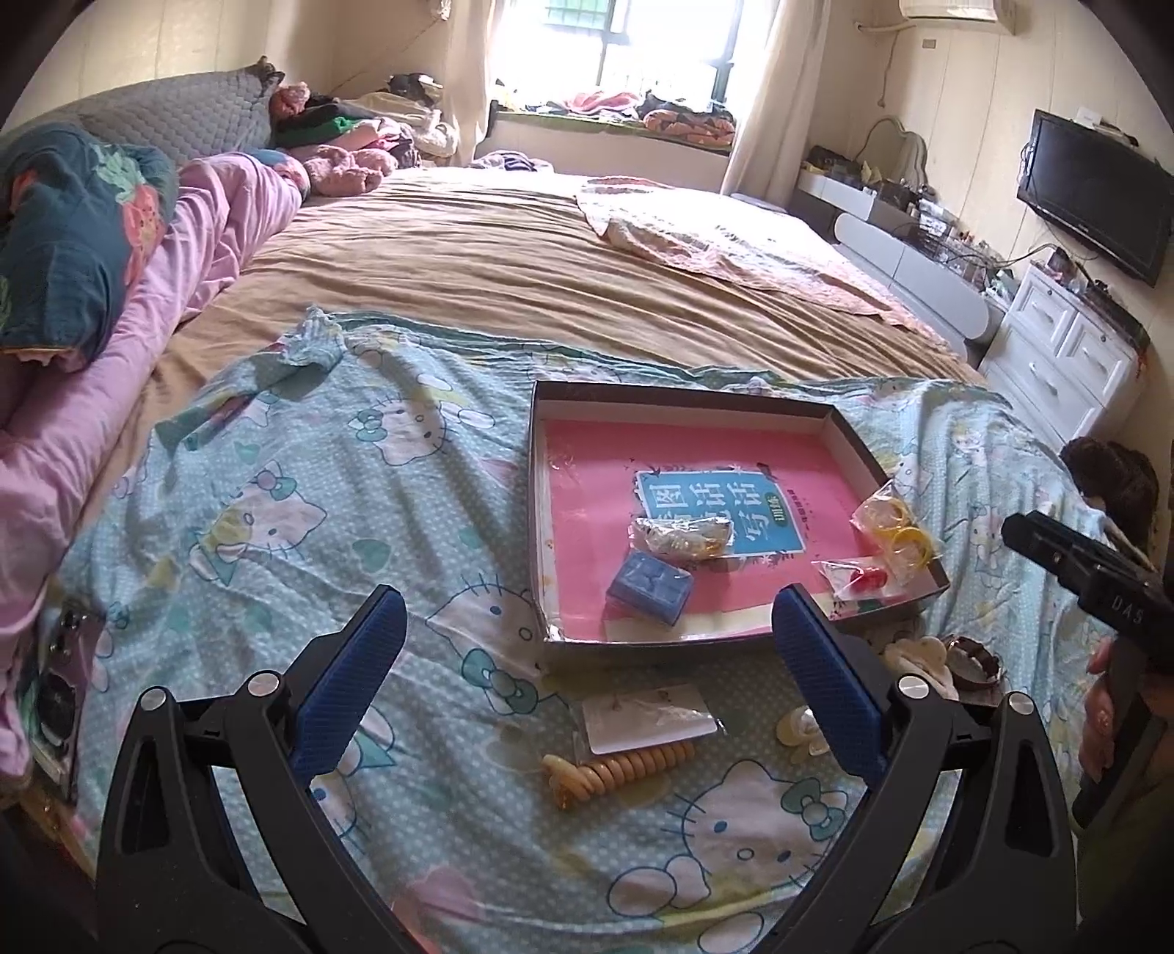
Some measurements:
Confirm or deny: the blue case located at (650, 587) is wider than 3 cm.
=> Yes
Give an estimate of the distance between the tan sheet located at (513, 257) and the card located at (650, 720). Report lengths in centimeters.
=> About 67.5 cm
